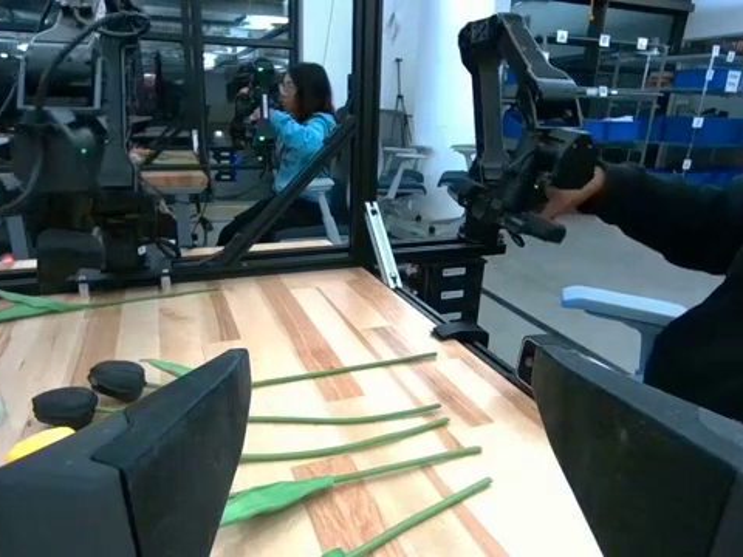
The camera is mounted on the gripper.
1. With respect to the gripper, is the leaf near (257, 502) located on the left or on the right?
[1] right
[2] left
2
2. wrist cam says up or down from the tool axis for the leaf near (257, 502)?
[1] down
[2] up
1
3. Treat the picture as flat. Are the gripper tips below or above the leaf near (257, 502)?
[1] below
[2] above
2
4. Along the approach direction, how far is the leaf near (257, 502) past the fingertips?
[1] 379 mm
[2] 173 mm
2
